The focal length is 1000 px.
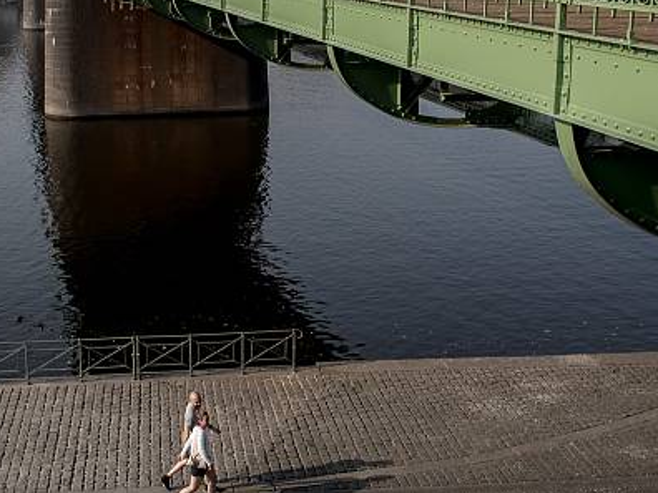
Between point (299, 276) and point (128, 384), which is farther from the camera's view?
point (299, 276)

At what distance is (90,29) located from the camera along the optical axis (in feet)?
183

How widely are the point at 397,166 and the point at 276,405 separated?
91.3ft

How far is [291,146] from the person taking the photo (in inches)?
2018

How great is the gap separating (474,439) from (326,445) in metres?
2.71

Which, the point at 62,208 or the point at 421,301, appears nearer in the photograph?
the point at 421,301

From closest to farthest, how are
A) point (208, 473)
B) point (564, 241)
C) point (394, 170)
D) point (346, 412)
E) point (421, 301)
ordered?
point (208, 473)
point (346, 412)
point (421, 301)
point (564, 241)
point (394, 170)

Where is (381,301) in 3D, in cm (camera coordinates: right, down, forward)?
(156, 163, 3044)

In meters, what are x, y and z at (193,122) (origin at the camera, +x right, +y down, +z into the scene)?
(-7.73, -7.10, 56.38)

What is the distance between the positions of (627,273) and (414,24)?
20.8 metres

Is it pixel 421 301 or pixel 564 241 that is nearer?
pixel 421 301

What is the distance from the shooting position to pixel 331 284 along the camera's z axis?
32.0m

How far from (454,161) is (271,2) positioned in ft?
89.8

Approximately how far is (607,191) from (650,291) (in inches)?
846

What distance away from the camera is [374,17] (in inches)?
611

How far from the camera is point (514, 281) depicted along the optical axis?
31841mm

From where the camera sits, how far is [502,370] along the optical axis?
2154cm

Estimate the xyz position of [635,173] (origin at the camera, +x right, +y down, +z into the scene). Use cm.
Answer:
(338, -82, 1124)

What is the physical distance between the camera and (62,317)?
1167 inches

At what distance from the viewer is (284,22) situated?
19.7 m

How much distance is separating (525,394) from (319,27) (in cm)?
843

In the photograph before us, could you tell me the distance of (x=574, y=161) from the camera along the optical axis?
35.7ft

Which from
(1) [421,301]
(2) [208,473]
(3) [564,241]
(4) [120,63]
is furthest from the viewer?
(4) [120,63]
